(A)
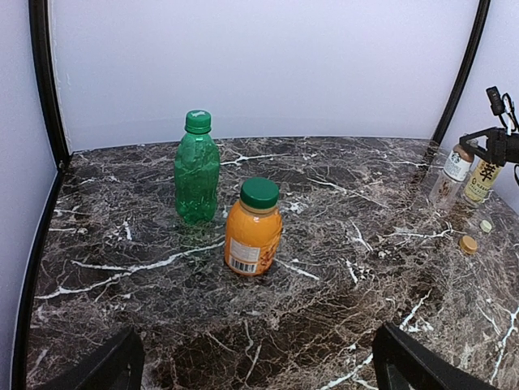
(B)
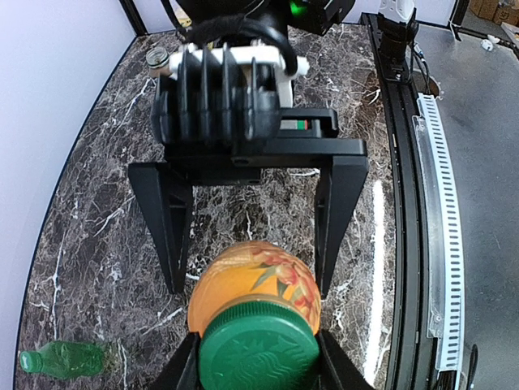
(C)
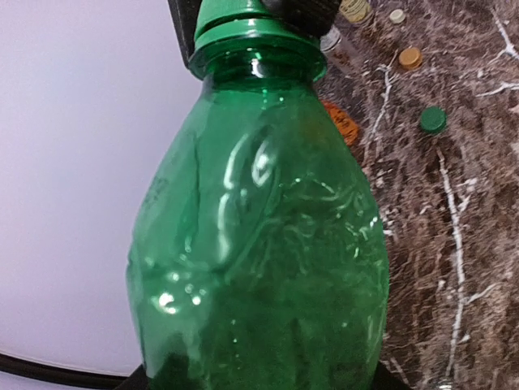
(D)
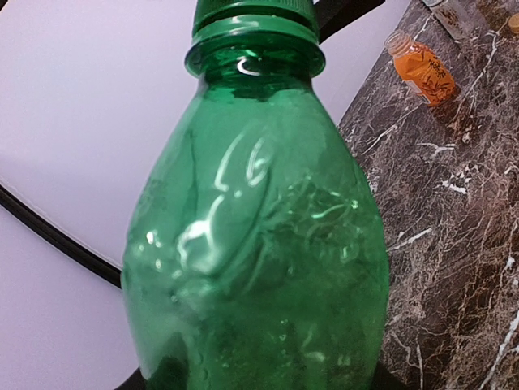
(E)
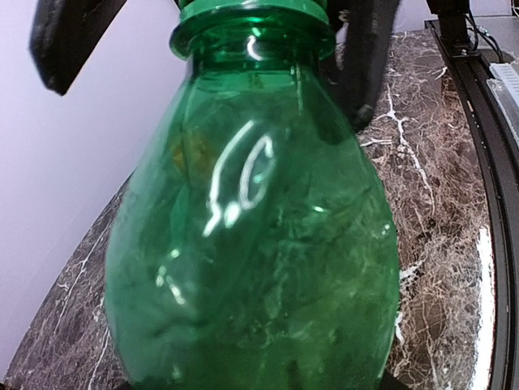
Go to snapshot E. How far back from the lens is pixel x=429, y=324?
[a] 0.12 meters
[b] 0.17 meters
[b] 0.17 meters
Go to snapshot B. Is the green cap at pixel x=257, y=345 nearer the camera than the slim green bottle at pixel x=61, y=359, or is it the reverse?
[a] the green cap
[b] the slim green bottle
[a] the green cap
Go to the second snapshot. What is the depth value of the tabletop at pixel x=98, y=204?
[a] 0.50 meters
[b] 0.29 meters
[a] 0.50 meters
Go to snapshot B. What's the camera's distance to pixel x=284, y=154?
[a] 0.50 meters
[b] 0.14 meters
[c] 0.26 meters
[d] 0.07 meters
[b] 0.14 meters
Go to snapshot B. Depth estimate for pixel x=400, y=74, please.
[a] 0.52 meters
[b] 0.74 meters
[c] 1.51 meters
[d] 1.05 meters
[a] 0.52 meters
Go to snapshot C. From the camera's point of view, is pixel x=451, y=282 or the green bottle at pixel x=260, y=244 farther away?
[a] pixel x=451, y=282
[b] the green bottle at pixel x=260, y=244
[a] pixel x=451, y=282
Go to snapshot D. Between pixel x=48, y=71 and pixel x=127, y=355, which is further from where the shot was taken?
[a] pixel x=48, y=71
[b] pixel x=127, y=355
[a] pixel x=48, y=71
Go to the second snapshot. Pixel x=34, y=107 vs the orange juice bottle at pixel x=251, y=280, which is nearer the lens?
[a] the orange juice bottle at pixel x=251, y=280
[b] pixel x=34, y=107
[a] the orange juice bottle at pixel x=251, y=280
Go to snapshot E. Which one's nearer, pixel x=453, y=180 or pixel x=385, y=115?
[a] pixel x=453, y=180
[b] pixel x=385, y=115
[a] pixel x=453, y=180
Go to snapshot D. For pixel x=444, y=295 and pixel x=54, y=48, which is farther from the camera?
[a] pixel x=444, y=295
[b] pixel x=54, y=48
[b] pixel x=54, y=48
